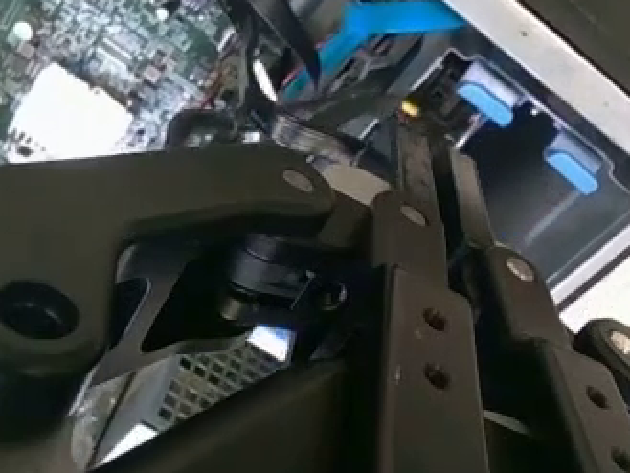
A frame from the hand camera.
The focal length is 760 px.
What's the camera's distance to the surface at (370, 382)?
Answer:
around 84 millimeters
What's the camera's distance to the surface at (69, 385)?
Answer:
around 72 millimeters
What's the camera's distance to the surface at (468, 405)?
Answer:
around 83 millimeters
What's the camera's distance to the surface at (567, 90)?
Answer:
around 177 millimeters
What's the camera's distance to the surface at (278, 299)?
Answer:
around 113 millimeters
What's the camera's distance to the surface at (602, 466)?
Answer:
around 80 millimeters
